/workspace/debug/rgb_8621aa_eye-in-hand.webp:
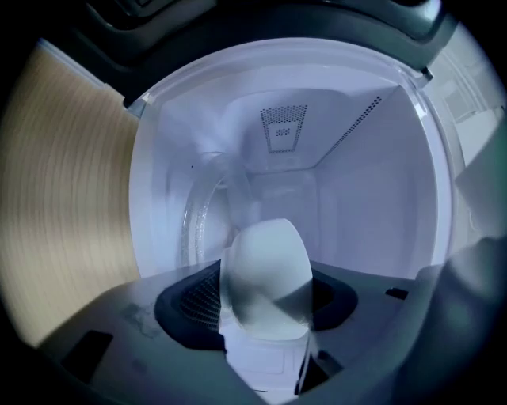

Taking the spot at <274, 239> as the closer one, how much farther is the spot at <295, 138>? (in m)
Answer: 0.100
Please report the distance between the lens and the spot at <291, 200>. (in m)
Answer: 0.292
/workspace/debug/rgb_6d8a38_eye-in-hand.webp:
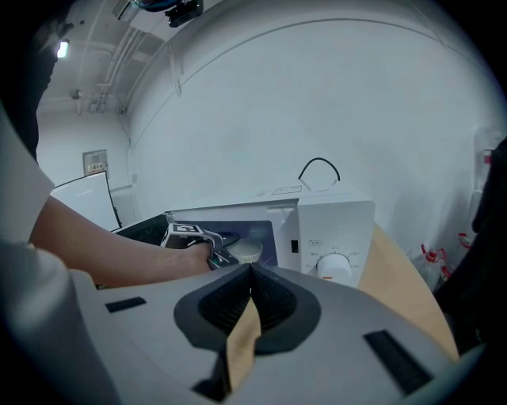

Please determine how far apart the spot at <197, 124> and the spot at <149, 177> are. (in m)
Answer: 1.110
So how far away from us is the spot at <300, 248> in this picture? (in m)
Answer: 0.126
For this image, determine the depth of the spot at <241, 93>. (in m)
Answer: 0.604
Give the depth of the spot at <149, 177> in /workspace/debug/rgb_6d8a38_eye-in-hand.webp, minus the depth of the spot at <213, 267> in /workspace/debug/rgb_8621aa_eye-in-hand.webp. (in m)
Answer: 1.219
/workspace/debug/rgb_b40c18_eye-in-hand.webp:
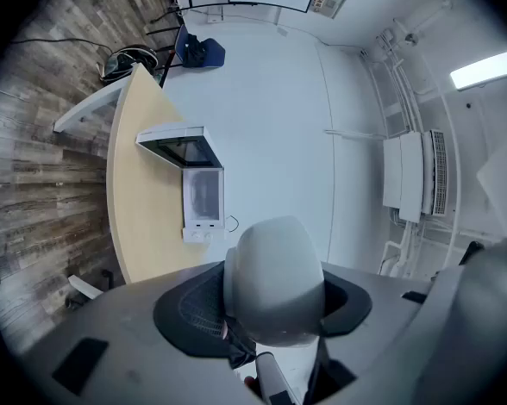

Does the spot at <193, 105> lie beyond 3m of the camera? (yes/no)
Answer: no
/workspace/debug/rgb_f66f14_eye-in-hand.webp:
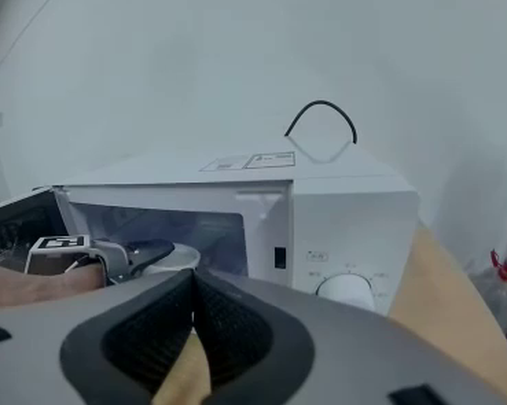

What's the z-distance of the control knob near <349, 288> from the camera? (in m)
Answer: 0.136
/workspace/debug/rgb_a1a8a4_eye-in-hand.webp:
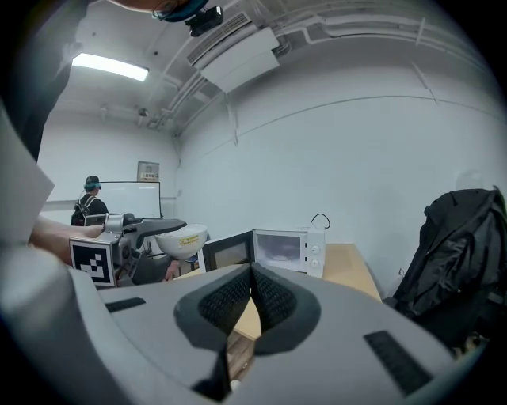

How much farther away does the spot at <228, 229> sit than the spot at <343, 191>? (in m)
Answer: 0.698
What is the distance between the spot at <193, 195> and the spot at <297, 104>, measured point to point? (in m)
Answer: 2.067
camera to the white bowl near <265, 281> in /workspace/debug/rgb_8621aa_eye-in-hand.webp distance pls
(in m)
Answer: 0.063
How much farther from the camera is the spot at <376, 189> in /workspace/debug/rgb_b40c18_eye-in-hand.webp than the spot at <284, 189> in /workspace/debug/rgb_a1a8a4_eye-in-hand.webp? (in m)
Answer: 0.190
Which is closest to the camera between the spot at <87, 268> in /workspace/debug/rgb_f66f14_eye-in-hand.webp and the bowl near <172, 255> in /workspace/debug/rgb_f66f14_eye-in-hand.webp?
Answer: spot at <87, 268> in /workspace/debug/rgb_f66f14_eye-in-hand.webp
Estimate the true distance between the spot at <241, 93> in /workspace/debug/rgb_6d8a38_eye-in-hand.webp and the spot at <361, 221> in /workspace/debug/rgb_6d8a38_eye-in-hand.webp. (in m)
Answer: 0.899
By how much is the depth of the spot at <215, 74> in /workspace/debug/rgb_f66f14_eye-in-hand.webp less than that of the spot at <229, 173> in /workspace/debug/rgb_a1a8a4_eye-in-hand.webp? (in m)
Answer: 0.943
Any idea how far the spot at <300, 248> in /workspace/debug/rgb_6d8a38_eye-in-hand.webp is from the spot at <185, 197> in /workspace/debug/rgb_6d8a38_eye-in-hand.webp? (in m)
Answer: 1.176
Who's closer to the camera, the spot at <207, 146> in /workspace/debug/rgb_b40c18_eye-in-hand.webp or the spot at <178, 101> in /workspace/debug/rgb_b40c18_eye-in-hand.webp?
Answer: spot at <207, 146> in /workspace/debug/rgb_b40c18_eye-in-hand.webp
